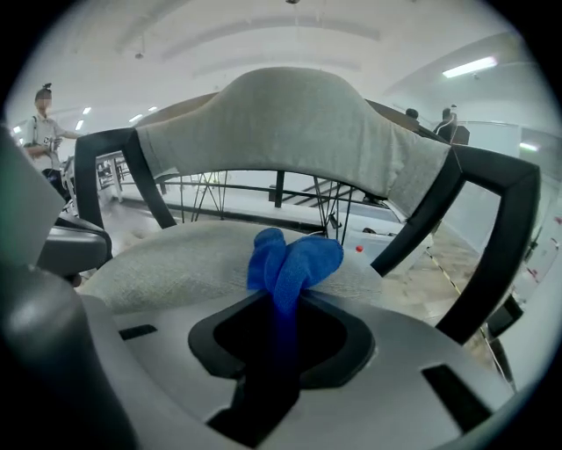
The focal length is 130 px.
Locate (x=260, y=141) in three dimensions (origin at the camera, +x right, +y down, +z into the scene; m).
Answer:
(-0.048, -0.182, 0.265)

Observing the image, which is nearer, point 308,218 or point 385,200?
point 385,200

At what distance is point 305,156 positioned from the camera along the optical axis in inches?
10.50

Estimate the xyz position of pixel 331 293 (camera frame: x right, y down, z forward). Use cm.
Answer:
(5.3, 7.4, 12.9)

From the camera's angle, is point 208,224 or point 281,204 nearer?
point 208,224

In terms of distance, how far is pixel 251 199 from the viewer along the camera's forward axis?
4.125 feet

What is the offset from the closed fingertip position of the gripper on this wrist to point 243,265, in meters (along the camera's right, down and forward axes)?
(-0.039, -0.003, 0.046)

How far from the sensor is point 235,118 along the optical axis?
0.236 m

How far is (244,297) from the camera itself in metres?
0.086

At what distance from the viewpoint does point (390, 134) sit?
15.3cm

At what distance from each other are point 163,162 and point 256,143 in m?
0.197

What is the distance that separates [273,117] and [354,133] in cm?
16.9

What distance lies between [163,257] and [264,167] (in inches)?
10.31

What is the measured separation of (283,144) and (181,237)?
270 mm

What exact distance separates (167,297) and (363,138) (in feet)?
1.181

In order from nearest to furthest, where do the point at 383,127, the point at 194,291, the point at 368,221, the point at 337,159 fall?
the point at 194,291 → the point at 383,127 → the point at 337,159 → the point at 368,221

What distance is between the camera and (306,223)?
3.345 feet

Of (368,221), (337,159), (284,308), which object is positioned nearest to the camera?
(284,308)

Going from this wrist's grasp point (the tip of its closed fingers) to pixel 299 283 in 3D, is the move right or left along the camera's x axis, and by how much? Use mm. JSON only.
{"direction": "right", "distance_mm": 20}

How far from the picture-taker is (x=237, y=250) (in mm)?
177

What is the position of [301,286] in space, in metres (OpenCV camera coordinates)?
(0.015, 0.048, 0.095)

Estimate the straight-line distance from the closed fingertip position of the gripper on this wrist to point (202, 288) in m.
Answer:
0.076

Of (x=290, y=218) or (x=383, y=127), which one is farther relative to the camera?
(x=290, y=218)

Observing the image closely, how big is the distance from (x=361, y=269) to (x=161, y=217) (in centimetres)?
38.6

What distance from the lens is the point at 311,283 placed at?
101 millimetres

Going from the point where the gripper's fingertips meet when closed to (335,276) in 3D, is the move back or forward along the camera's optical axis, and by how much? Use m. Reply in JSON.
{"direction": "forward", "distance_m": 0.045}

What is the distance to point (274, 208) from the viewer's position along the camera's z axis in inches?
44.92
